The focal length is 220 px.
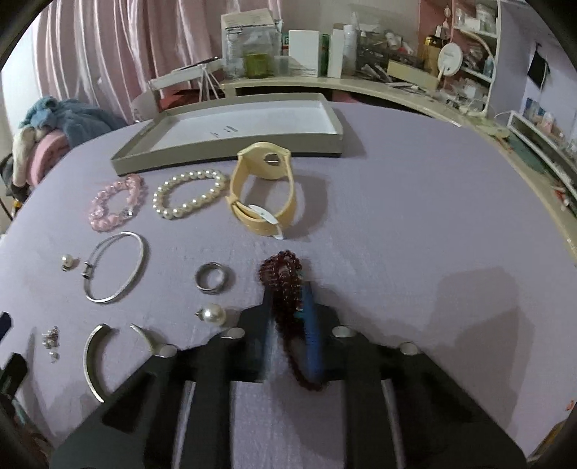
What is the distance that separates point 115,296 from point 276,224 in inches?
5.29

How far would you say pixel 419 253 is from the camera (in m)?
0.15

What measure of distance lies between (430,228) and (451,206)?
2.14 inches

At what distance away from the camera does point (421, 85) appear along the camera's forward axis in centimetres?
64.2

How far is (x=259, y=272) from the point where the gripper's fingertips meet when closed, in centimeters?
2.5

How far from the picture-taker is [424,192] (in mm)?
196

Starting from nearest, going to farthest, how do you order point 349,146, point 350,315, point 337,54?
point 350,315 → point 349,146 → point 337,54

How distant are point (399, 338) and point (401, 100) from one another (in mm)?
682

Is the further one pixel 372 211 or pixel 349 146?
pixel 349 146

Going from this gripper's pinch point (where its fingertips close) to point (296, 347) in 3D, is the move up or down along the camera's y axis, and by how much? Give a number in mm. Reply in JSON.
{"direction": "down", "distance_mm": 25}

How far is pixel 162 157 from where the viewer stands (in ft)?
0.73

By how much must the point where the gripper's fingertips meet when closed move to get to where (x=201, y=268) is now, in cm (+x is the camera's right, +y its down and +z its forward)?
(-6.0, -1.3, 1.2)

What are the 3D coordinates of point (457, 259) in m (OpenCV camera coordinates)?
(0.138, 0.020, 0.142)

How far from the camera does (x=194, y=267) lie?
145 millimetres

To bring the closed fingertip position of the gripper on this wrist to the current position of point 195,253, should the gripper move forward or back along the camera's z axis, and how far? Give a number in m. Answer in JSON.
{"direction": "forward", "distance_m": 0.024}

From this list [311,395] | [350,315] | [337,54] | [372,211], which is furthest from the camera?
[337,54]

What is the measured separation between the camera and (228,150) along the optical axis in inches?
8.75

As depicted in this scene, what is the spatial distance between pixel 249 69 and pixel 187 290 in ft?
2.52

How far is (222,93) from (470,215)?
763mm

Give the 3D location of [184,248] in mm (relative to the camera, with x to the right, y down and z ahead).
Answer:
(-79, 11, 156)

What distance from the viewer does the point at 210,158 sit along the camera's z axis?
0.751ft

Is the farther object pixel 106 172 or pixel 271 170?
pixel 106 172

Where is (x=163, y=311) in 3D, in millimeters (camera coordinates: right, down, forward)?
(-81, 50, 123)

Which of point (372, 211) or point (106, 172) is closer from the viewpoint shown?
point (372, 211)

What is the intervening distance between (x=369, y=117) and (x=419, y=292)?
0.32 metres

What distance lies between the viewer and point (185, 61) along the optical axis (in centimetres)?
75.4

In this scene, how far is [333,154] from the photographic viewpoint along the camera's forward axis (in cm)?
22.9
